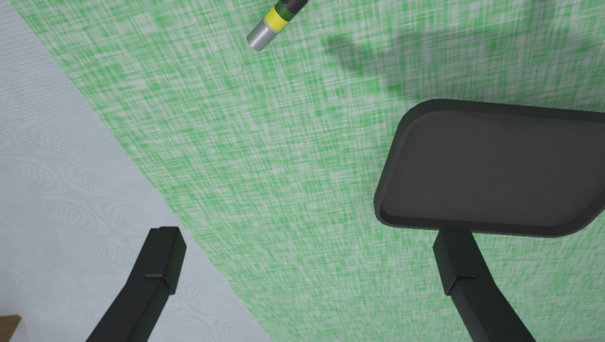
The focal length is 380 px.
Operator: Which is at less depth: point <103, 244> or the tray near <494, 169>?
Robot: the tray near <494, 169>
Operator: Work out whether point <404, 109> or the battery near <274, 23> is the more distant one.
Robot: point <404, 109>
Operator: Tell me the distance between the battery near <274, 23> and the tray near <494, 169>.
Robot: 0.25 metres
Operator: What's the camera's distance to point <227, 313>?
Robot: 2.20 metres
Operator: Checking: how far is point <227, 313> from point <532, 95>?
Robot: 2.17 metres
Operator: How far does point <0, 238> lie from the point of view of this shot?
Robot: 1.69 metres
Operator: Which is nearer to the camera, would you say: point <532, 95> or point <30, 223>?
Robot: point <532, 95>
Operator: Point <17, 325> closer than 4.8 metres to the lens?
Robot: yes
